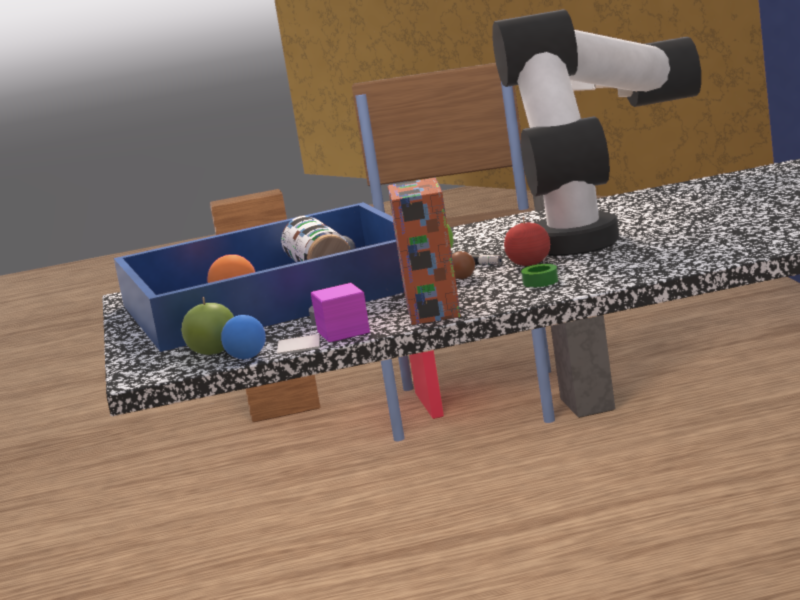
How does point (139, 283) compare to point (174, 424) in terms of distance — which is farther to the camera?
point (174, 424)

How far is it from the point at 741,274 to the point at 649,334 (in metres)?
2.412

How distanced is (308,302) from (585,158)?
17.61 inches

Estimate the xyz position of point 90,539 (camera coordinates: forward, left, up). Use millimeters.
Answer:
(3692, 717, -555)

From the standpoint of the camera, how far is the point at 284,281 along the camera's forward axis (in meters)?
2.180

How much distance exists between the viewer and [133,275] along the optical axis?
89.41 inches

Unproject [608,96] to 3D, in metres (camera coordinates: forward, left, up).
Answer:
(6.111, -0.800, 0.780)

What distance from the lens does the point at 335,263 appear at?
2199 mm

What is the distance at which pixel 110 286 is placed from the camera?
6.102 meters

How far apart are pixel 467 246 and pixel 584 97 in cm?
387.8

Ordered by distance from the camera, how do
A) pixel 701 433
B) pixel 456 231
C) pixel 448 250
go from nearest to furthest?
1. pixel 448 250
2. pixel 456 231
3. pixel 701 433

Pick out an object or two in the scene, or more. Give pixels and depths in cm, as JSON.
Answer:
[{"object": "jar", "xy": [311, 239], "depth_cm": 231.5}]

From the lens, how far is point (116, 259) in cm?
239.0

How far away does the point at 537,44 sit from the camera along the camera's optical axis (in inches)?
92.12

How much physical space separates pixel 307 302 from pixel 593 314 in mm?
396

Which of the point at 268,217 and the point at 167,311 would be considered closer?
the point at 167,311

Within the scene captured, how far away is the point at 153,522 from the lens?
3.733 m

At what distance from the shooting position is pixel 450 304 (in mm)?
2076
